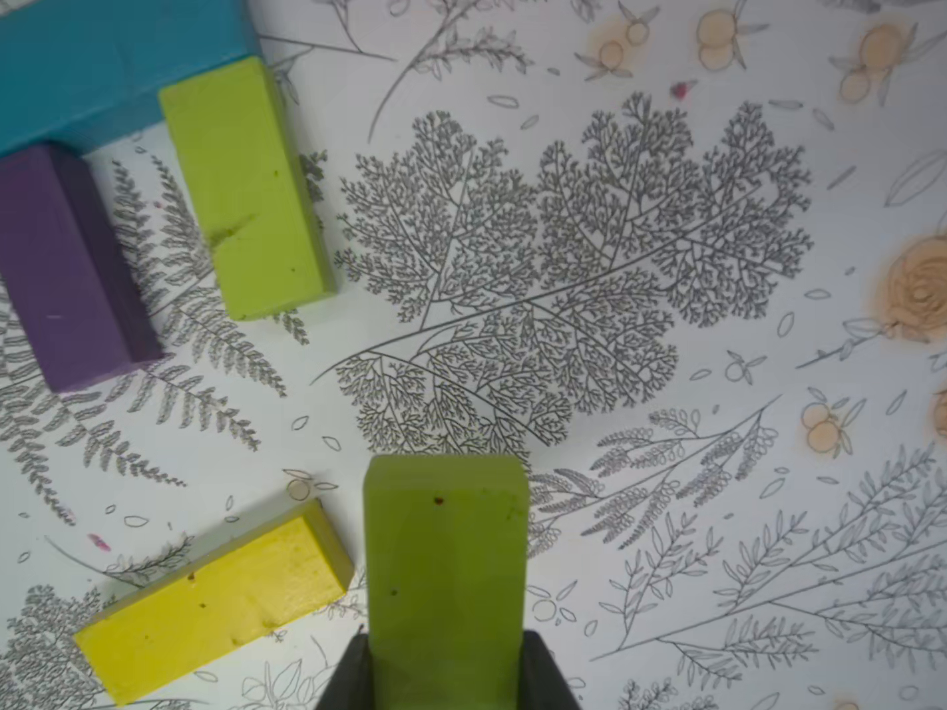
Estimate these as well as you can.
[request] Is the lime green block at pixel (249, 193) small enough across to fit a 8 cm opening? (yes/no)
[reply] Yes
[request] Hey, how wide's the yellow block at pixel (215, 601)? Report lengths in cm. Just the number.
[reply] 3.0
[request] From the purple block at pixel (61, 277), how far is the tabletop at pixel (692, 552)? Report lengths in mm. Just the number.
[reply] 215
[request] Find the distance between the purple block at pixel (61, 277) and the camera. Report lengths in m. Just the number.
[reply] 0.130
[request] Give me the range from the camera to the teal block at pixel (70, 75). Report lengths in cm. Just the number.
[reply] 12.2
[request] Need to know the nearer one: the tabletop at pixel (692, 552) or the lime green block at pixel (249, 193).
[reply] lime green block
